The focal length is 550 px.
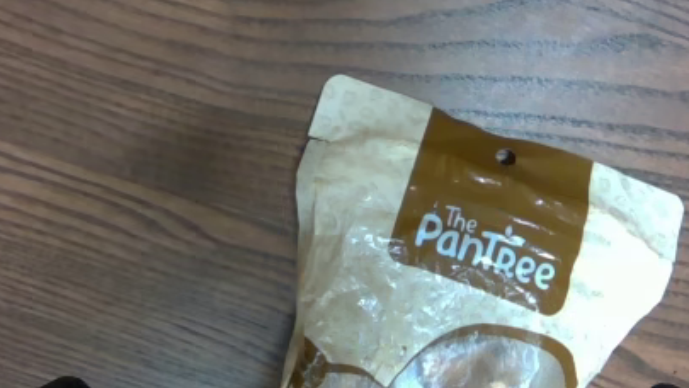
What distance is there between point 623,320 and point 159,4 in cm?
22.3

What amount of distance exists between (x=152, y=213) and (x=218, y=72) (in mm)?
66

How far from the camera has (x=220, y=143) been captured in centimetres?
23.1

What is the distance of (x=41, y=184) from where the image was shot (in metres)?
0.24

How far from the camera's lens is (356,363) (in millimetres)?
212

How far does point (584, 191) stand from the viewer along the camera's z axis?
21.4 cm

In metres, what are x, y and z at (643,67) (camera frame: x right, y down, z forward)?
(0.120, -0.051, 0.219)

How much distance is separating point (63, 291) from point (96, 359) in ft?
0.11

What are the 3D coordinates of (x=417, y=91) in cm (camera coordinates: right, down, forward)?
(3.0, -4.1, 22.4)

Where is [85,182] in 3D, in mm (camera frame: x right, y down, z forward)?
(-109, -4, 236)

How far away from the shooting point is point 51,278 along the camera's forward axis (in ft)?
0.80

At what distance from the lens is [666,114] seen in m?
0.22

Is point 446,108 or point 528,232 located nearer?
point 528,232

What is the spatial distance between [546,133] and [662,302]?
3.58 inches

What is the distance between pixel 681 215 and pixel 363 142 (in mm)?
135

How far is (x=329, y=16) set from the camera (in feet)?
0.73

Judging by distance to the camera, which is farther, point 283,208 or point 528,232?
point 283,208

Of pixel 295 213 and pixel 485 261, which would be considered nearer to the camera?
pixel 485 261

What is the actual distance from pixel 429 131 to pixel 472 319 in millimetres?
74

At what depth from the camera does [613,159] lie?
0.23 meters

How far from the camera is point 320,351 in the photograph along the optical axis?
210 millimetres
